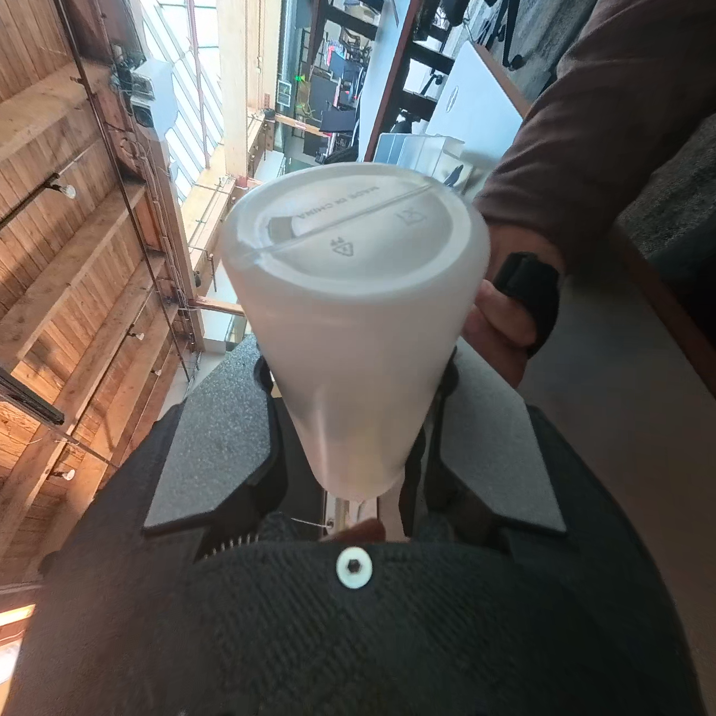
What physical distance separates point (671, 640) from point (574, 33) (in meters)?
2.02

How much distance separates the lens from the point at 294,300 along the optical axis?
0.07 metres

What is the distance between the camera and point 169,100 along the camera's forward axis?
10.526 feet

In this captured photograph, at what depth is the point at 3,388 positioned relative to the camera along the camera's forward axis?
242.9cm

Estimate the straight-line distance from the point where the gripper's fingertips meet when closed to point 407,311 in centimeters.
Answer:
8.7

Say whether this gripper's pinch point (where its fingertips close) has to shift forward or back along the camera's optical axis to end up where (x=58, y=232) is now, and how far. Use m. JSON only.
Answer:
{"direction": "forward", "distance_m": 3.026}

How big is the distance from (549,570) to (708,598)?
15.8 cm

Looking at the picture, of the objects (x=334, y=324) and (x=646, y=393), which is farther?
(x=646, y=393)

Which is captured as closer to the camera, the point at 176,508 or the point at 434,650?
the point at 434,650

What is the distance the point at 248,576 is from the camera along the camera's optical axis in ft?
0.16

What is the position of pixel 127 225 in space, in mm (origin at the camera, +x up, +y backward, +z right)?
(1907, -4322, -3319)

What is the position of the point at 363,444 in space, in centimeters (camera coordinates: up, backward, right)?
(-3.1, -10.8, 0.2)

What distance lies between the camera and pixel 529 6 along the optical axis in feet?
5.20

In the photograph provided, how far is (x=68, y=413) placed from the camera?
356.7 cm

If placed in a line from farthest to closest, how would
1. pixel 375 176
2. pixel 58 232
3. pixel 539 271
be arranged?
pixel 58 232 > pixel 539 271 > pixel 375 176

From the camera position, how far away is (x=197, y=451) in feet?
0.24

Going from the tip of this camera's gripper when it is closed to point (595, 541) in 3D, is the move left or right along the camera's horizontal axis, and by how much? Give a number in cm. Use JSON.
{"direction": "right", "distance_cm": 4.5}

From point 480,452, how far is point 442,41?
364.5 centimetres

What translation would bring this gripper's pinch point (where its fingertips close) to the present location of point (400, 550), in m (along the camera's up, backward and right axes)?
(-0.048, 0.100, 0.008)

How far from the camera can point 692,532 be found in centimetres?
14.0

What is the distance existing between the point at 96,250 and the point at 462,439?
464.5 centimetres

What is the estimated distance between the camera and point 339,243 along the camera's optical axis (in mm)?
73

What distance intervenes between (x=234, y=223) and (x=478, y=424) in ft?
0.27

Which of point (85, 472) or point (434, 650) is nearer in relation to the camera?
point (434, 650)

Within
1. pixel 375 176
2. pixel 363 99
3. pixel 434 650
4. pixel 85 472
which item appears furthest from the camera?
pixel 85 472

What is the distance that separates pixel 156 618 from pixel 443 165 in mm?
487

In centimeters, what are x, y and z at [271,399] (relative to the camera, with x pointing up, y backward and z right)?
(-1.3, -9.4, -2.7)
